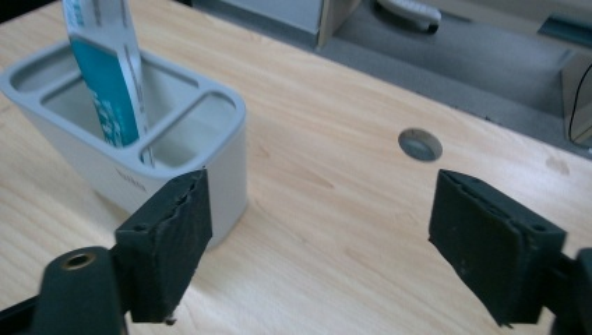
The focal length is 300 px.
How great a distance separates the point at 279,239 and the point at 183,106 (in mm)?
134

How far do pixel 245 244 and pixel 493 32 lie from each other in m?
2.08

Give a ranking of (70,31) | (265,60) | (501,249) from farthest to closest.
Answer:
(265,60) → (70,31) → (501,249)

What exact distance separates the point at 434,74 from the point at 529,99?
1.453ft

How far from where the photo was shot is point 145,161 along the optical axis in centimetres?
17.3

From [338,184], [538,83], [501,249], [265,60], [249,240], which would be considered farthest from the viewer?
[538,83]

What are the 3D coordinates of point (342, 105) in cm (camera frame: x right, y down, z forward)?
(5.7, -7.5, 36.8)

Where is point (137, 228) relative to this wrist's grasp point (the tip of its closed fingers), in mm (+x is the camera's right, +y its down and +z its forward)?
(-42, 6, -49)

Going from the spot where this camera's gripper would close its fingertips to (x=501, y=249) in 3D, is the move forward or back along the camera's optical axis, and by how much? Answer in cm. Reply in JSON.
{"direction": "back", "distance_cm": 4.5}

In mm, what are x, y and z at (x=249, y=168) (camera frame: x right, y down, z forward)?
(-46, 1, 299)

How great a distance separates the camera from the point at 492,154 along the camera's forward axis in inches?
13.38

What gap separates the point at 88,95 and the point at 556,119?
1717mm

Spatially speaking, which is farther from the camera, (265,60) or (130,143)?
(265,60)

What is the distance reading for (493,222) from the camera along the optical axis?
2.73 inches

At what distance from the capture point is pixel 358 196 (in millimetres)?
290

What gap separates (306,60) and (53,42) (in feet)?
1.09

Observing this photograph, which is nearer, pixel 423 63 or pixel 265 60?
pixel 265 60

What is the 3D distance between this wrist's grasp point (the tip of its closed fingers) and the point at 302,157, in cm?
20.2

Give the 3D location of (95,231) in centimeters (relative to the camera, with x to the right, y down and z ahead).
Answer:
(-16.8, 5.4, 25.3)

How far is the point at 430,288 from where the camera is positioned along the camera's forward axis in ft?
0.80

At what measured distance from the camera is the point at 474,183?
0.08 m

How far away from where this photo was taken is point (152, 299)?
0.06m

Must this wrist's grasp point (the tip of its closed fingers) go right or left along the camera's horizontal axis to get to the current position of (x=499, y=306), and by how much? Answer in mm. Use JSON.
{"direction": "right", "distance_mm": 37}

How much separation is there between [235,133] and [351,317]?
0.525ft

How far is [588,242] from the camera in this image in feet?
0.92

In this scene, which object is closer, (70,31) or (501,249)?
(501,249)

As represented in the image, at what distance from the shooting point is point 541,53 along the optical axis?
1646mm
